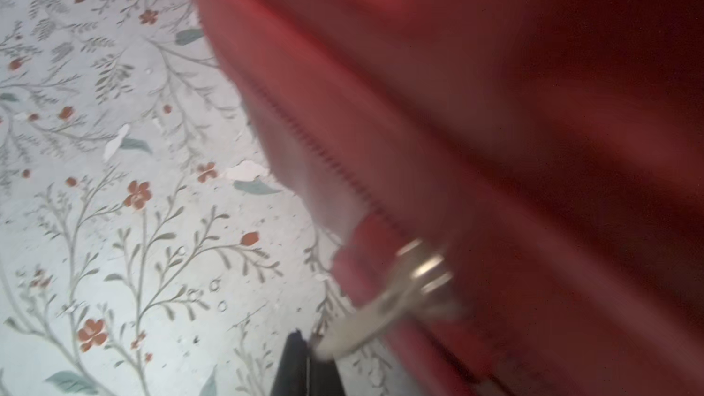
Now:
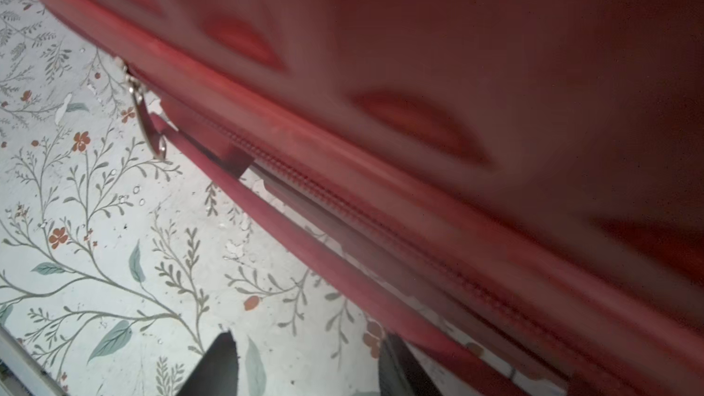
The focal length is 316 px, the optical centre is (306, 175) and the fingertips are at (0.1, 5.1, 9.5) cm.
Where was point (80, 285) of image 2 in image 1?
out of view
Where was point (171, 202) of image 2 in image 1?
[265, 316]
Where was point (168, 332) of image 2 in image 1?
out of view
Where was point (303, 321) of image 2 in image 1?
out of view
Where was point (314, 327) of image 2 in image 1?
out of view
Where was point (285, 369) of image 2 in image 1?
out of view
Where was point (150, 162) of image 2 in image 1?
[236, 248]
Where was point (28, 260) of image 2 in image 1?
[42, 361]
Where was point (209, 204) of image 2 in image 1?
[322, 333]
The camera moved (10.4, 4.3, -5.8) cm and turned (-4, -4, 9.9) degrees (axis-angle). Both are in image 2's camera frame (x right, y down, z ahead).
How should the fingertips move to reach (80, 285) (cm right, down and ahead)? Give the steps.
Same point in image 1: out of view, so can't triangulate
Depth by eye ~ 23.0 cm
Right of the camera ~ -16.5 cm
Down from the camera ~ 7.6 cm
From the fingertips = (right, down, depth) - fingertips = (-16.5, 7.6, 23.0) - (0.1, 5.1, 9.5) = (-16.6, 2.5, 13.5) cm
Between the fingers? no
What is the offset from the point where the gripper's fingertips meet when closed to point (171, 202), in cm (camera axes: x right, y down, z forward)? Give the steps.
Same point in image 1: (265, 316)
Lens distortion: small
Without the rotation = (265, 316) rotated by (4, 4, -9.9) degrees = (310, 293)
Shift in x = 310 - 171 = 139 px
Pixels from centre = 310 - 306 = 4 px
Depth = (focal length * move right - pixels from centre * move ahead) / shift = (316 * 10.4 - 4 * (-5.8)) / 139 = (3286.4 - (-23.2)) / 139 = 3309.6 / 139 = 23.8 cm
Right of the camera = (x - centre x) * depth / focal length = (171 - 306) * 23.8 / 316 = -10.2 cm
Down from the camera = (y - centre y) * depth / focal length = (202 - 175) * 23.8 / 316 = 2.0 cm
From the fingertips = (right, down, depth) - fingertips = (-10.2, 2.0, 23.8) - (0.1, 5.1, 9.5) = (-10.3, -3.1, 14.3) cm
Between the fingers? no
